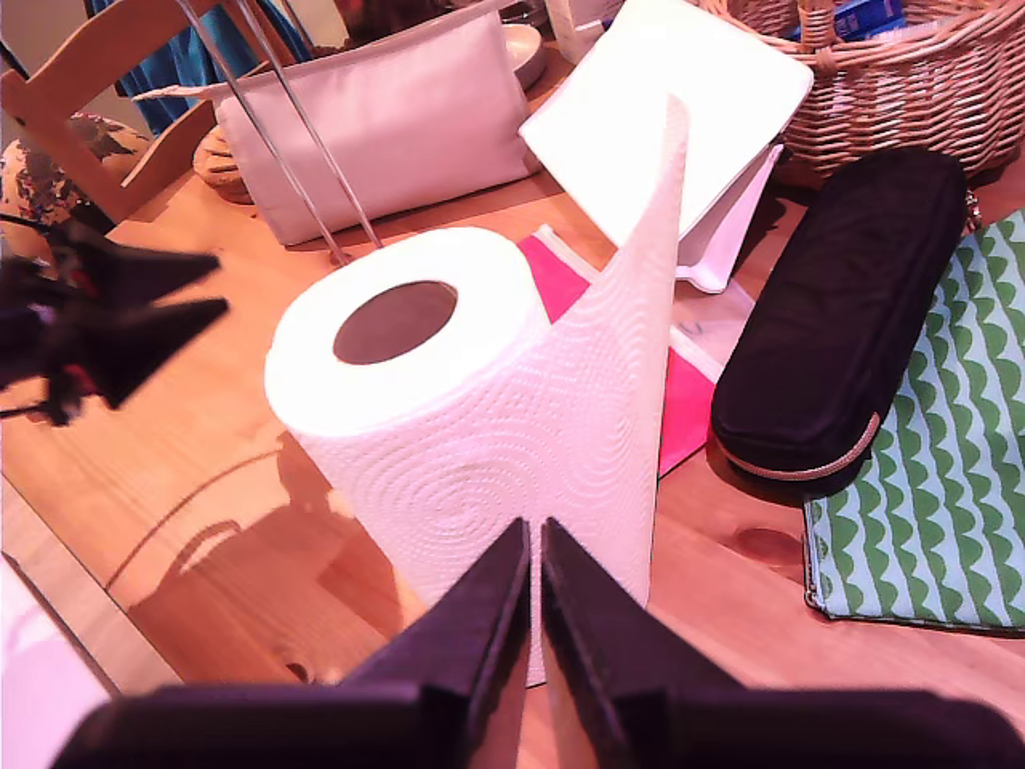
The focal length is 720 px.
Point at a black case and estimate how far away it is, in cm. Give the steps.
Location: (849, 322)
Opposite edges: (767, 281), (912, 349)
Apparent size = sqrt((912 - 767)^2 + (349 - 281)^2) = 160 px
Actual size: about 9.0 cm
Distance from the camera = focal length * actual size / apparent size = 720 * 9.0 / 160 = 40.5 cm
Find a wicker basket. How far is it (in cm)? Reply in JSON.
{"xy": [897, 80], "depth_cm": 43.1}
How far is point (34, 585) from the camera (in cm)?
51.0
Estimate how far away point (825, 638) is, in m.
0.340
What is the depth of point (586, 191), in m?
0.533
